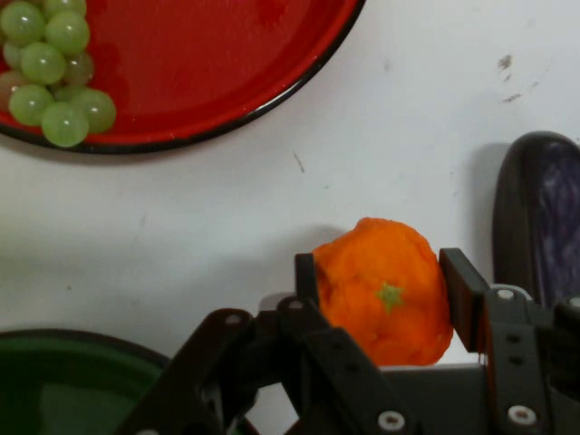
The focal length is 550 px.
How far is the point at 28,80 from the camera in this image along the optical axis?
232mm

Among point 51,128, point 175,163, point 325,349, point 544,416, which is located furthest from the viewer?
point 175,163

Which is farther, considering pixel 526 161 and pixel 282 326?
pixel 526 161

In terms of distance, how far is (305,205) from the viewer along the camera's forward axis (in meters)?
0.254

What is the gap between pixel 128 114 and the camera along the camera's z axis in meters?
0.256

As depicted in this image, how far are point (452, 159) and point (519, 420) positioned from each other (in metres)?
0.186

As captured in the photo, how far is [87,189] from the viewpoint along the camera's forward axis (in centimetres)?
25.1

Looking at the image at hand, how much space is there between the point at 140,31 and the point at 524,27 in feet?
0.627

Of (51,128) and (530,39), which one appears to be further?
(530,39)

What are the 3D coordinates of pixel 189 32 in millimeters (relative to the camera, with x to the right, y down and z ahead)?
(-49, -90, 267)

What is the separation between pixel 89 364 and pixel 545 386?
17.0cm

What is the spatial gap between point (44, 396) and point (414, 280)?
0.151 meters

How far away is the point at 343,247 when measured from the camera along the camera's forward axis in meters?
0.187

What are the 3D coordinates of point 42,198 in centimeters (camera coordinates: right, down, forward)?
(-11.2, -0.9, 25.0)

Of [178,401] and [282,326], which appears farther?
[282,326]

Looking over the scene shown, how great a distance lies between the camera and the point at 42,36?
235 millimetres

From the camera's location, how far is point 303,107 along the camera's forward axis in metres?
0.265

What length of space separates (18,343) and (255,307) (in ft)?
0.307

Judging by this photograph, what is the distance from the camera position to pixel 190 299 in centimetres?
24.2

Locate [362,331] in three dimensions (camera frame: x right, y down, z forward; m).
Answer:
(0.023, 0.036, 0.174)

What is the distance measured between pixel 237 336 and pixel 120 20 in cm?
19.7

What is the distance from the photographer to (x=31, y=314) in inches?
9.37

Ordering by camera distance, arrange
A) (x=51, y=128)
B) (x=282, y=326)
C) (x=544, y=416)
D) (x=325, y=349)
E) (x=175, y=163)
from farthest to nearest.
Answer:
1. (x=175, y=163)
2. (x=51, y=128)
3. (x=282, y=326)
4. (x=325, y=349)
5. (x=544, y=416)
